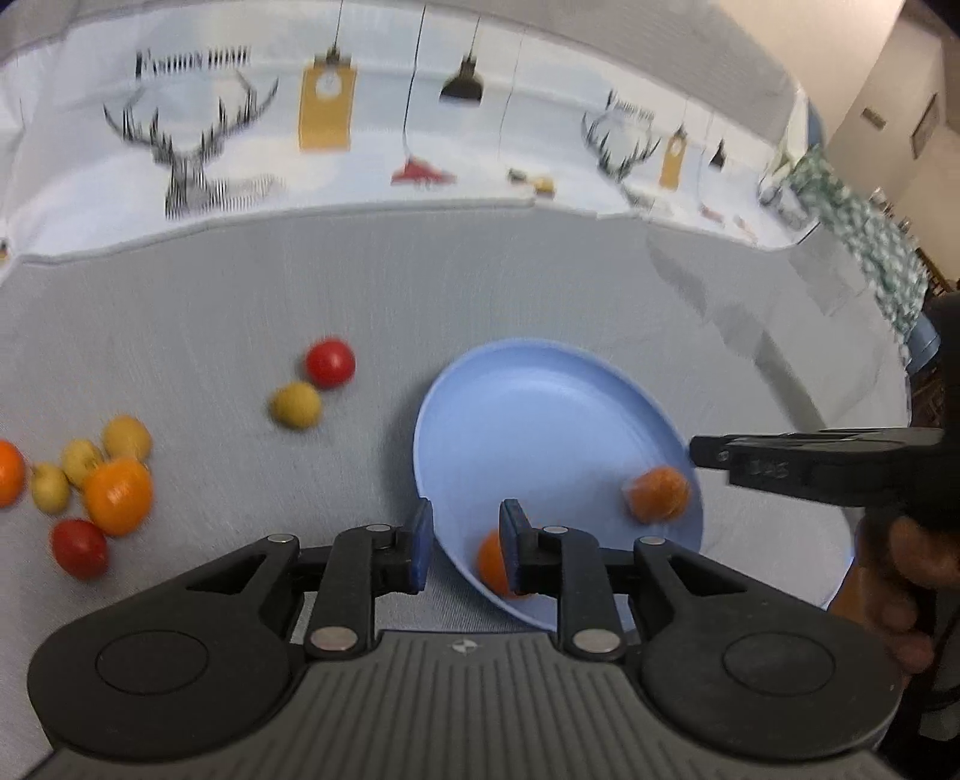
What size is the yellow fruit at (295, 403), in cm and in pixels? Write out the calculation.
Physical size ≈ 2.8 cm
Edge pixels: (295, 381), (295, 430)
Size in the image = 430 - 381 = 49 px
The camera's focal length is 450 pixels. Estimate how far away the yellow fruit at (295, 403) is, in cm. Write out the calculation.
Distance = focal length × physical size / size in the image = 450 × 2.8 / 49 = 25.7 cm
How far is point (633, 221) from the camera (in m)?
0.562
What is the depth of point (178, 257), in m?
0.290
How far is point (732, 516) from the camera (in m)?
0.308
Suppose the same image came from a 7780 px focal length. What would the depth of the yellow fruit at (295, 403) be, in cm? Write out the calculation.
Distance = focal length × physical size / size in the image = 7780 × 2.8 / 49 = 444.6 cm
